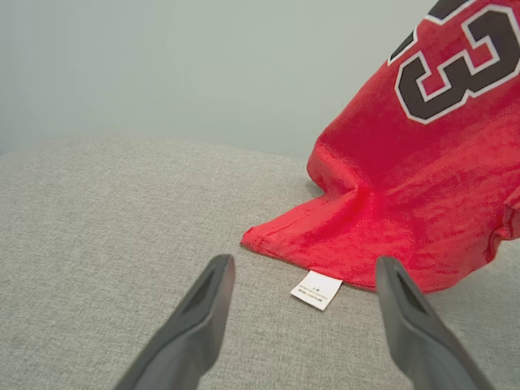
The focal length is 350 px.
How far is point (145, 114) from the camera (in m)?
0.723
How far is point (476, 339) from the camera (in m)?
0.231
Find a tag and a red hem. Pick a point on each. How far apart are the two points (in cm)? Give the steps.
Tag: at (316, 289), depth ≈ 24.7 cm
Red hem: at (381, 238), depth ≈ 27.1 cm
Difference across the image ≈ 6.2 cm
Depth difference = 27.1 − 24.7 = 2.4 cm
Distance = √(difference across the image² + depth difference²) = √(6.2² + 2.4²) = 6.6 cm
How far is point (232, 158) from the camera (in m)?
0.421
